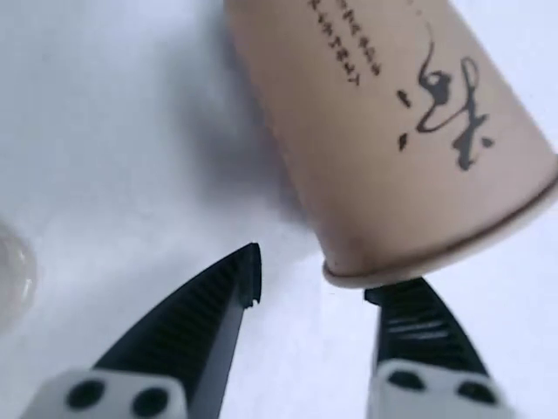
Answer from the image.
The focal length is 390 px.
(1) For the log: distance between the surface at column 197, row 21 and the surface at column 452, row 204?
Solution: around 10.5 cm
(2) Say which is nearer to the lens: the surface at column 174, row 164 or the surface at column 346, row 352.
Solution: the surface at column 174, row 164
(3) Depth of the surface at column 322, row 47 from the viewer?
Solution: around 10.0 cm
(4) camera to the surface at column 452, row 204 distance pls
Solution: around 8.9 cm
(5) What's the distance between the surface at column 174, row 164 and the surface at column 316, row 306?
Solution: around 8.0 cm
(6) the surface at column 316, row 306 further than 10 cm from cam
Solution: yes
